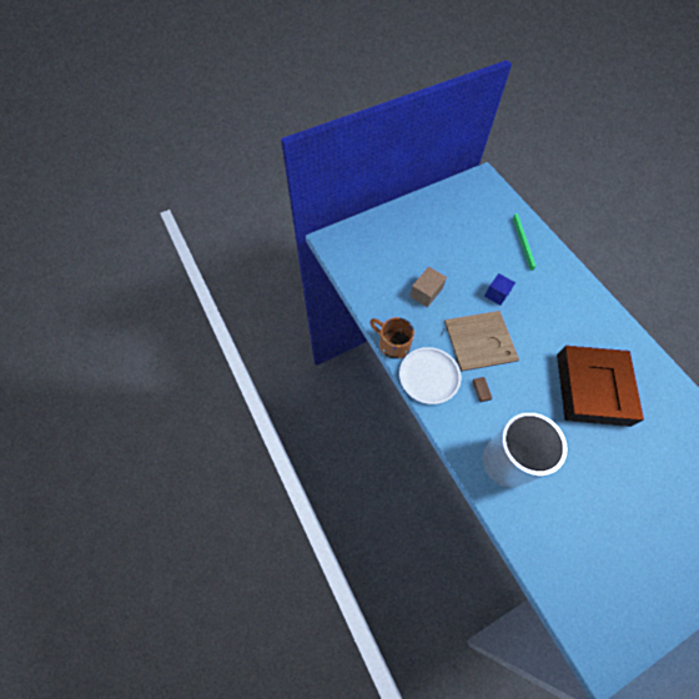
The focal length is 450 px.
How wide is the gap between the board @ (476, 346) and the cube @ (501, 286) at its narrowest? 0.018 metres.
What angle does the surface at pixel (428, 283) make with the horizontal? 0 degrees.
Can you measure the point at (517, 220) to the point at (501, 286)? 0.245 metres.
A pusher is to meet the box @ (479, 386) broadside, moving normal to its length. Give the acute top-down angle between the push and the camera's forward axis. 78 degrees.
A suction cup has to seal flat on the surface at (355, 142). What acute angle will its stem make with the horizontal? 0 degrees.
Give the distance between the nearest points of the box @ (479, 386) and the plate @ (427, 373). 0.027 metres.
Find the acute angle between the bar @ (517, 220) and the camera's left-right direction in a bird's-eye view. 84 degrees.
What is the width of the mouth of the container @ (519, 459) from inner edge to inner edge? 0.101 metres.
